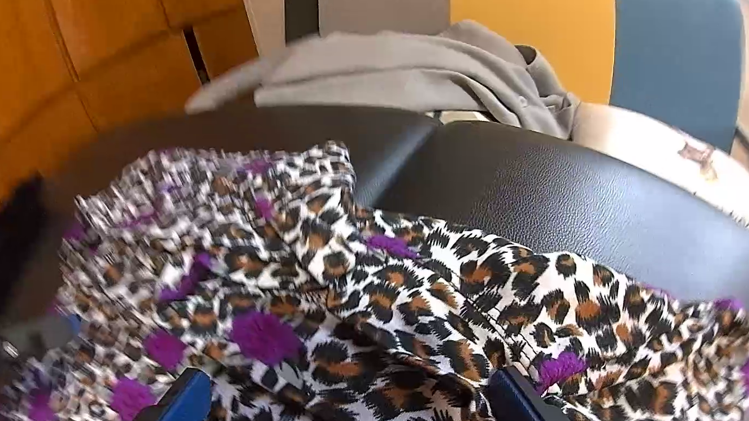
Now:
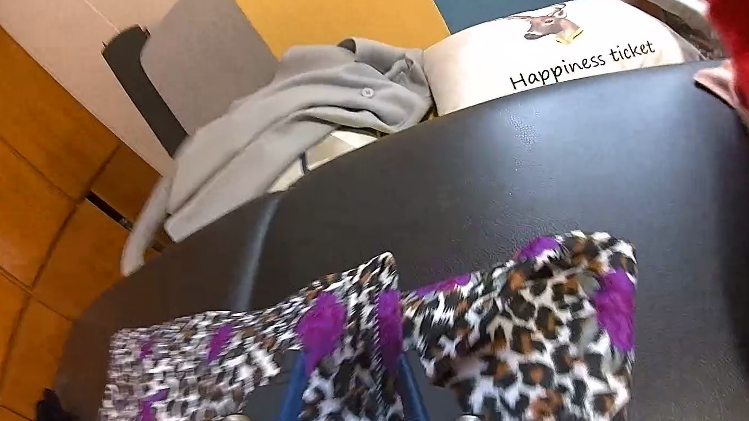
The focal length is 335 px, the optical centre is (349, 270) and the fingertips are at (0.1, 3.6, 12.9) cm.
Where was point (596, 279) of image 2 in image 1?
[744, 356]
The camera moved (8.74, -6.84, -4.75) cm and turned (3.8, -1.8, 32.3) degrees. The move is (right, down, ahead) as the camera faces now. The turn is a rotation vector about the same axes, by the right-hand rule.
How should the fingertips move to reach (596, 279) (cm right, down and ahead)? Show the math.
Match in image 1: (744, 356)
Lens distortion: too large to triangulate
Depth ~ 11.0 cm
Right of the camera ~ 10.1 cm
Down from the camera ~ 0.4 cm
From the fingertips = (right, down, depth) - fingertips = (10.1, 0.4, 11.0) - (0.1, 3.6, 12.9) = (10.0, -3.2, -1.9) cm
Between the fingers? no
